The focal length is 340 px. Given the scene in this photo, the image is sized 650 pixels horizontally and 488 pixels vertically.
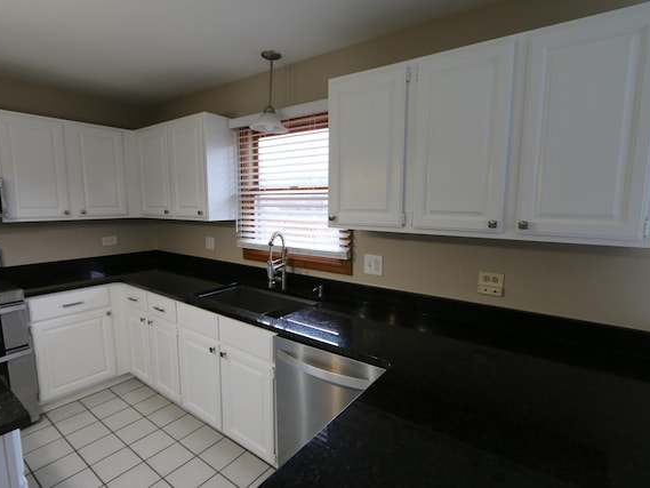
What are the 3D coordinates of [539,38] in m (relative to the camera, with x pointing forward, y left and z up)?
(1.18, -0.76, 0.73)

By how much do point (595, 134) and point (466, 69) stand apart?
0.52 meters

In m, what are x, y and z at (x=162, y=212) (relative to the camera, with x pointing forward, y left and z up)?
(2.87, 1.37, 0.27)

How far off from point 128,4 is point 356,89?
116cm

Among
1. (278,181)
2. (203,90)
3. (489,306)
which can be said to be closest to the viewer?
(489,306)

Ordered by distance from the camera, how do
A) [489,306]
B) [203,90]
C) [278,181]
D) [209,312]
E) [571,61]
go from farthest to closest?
1. [203,90]
2. [278,181]
3. [209,312]
4. [489,306]
5. [571,61]

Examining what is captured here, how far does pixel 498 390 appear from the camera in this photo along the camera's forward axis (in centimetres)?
109

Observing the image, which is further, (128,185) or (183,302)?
(128,185)

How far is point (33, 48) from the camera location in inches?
82.1

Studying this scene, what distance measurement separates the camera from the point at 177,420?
92.7 inches

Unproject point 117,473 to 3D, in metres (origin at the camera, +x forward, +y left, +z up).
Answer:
(1.89, 1.15, -1.28)

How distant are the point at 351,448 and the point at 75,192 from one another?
9.73ft

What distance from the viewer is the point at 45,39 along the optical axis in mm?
1968

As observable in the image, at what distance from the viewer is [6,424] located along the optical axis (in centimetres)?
94

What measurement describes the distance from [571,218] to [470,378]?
2.20 ft

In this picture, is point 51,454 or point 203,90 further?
point 203,90

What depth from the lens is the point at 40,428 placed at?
2.30m

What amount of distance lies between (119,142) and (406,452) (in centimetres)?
324

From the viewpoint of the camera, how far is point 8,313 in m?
2.18

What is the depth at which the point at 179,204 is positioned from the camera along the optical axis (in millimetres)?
2699

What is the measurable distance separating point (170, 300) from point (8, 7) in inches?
67.7

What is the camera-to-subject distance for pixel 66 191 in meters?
2.69
